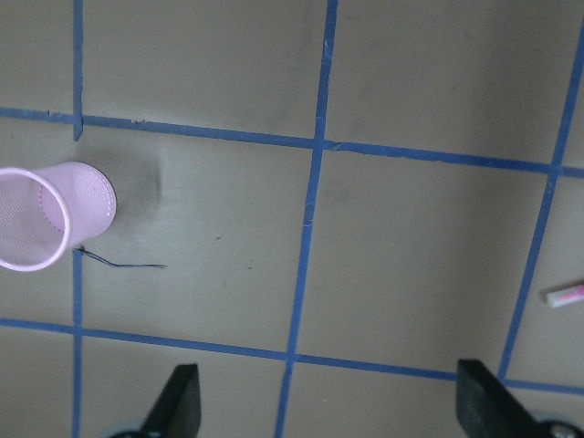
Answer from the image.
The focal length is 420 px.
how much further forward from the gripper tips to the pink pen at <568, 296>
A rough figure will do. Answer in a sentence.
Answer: In the pointing direction, the distance still to close between the jaws and the pink pen at <568, 296> is 288 millimeters.
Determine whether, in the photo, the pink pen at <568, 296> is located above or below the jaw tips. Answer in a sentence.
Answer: In the photo, the pink pen at <568, 296> is above the jaw tips.
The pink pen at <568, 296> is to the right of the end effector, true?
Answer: Yes.
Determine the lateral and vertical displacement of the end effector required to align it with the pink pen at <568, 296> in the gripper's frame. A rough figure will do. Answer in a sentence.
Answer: The sideways and vertical offset from the gripper's axis to the pink pen at <568, 296> is 281 millimeters to the right and 57 millimeters down.
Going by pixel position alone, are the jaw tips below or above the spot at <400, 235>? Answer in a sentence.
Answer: The jaw tips appear below the spot at <400, 235> in the image.
